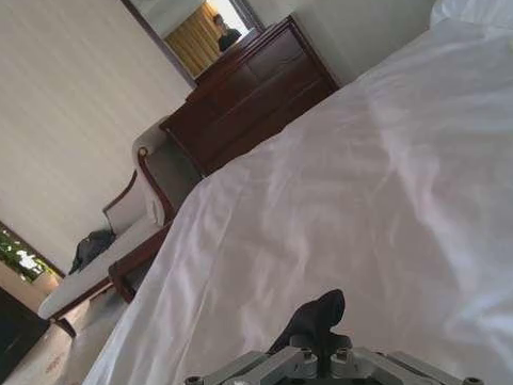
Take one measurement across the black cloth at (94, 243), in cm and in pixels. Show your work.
Real size ~ 43.3 cm
Edges: (73, 262), (109, 231)
Size in pixels = sqrt((109 - 73)**2 + (262 - 231)**2) = 48 px
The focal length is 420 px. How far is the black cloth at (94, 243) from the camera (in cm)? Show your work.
Distance from the camera = focal length * real size / size in pixels = 420 * 43.3 / 48 = 378.9 cm
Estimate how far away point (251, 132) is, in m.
2.93
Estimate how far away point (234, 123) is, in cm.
290.7
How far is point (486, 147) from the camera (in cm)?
51.7
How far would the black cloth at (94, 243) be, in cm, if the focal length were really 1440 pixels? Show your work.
Distance from the camera = focal length * real size / size in pixels = 1440 * 43.3 / 48 = 1299.0 cm
